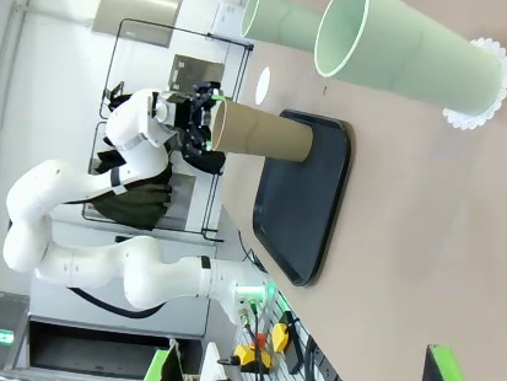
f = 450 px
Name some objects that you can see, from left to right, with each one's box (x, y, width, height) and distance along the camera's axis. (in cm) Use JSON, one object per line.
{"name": "black tray", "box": [253, 111, 98, 175], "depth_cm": 76.6}
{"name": "white paper doily", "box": [255, 66, 16, 40], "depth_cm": 107.4}

